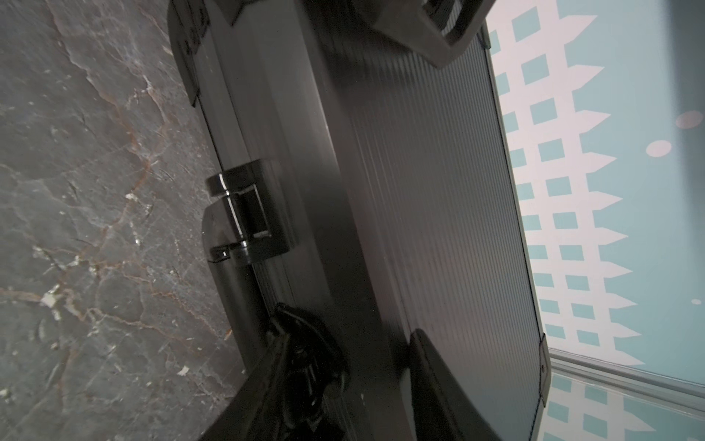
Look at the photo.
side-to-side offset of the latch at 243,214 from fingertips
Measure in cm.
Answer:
It comes to 4.0 centimetres left.
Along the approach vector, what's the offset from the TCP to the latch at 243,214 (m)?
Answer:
Something like 0.022 metres.
